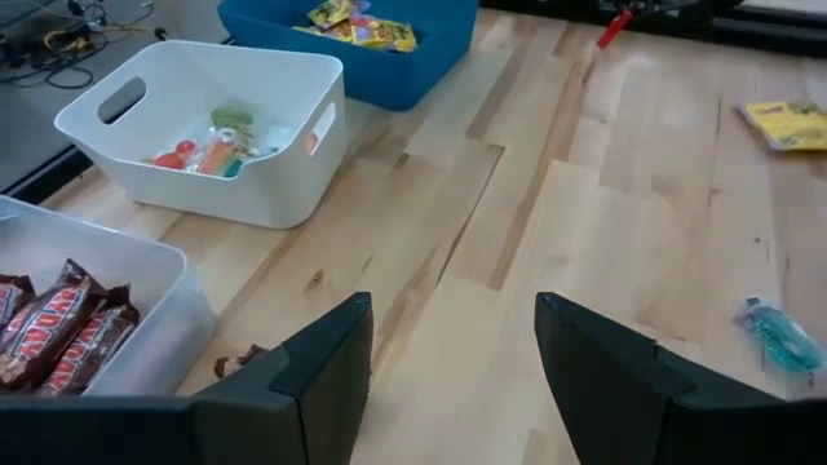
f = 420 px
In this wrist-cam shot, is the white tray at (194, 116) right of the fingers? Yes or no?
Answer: no
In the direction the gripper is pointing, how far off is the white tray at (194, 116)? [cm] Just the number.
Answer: 34.4
